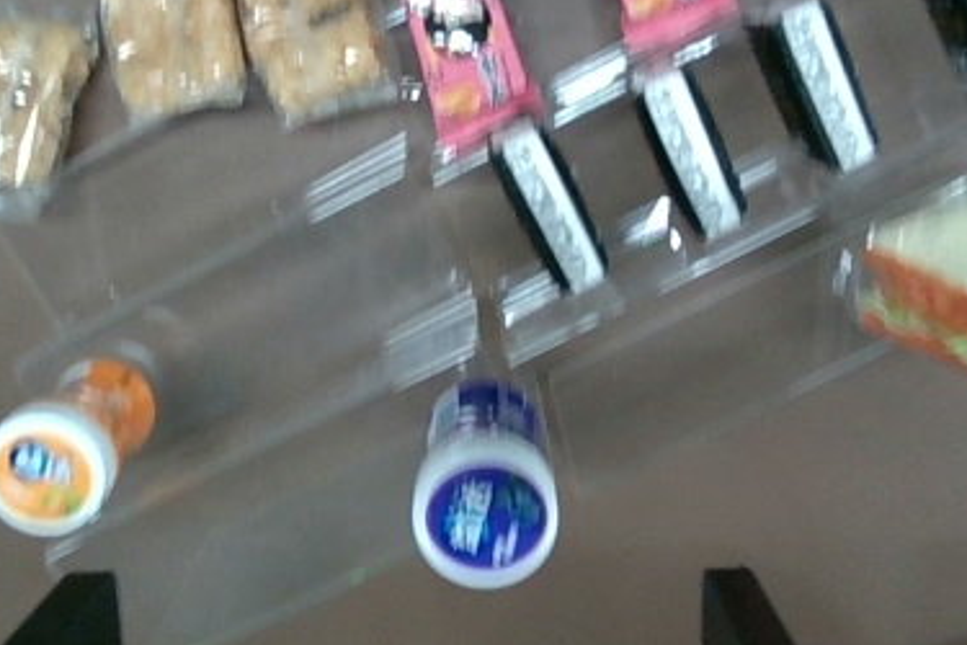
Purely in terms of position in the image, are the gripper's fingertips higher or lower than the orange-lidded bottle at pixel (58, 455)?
lower
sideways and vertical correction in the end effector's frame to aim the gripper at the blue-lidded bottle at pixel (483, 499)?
right by 0.9 cm / down by 7.1 cm
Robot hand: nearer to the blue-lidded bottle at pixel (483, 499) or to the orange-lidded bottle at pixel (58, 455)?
blue-lidded bottle
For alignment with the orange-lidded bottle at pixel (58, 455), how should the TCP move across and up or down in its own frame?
left by 17.7 cm / down by 7.6 cm
